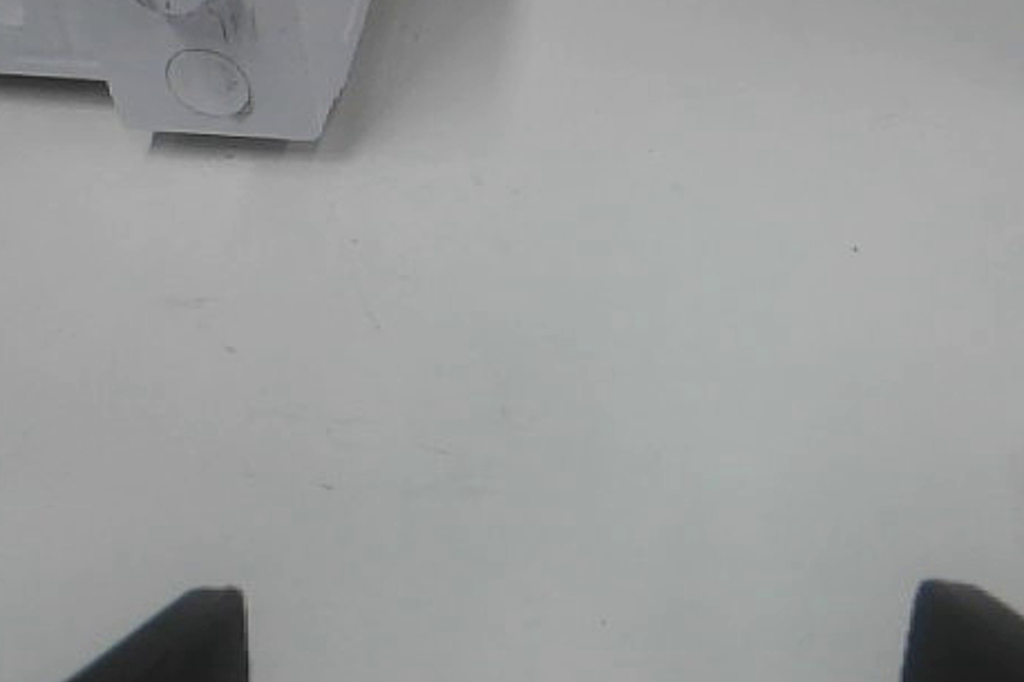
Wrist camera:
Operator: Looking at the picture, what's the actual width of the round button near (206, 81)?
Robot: Around 3.5 cm.
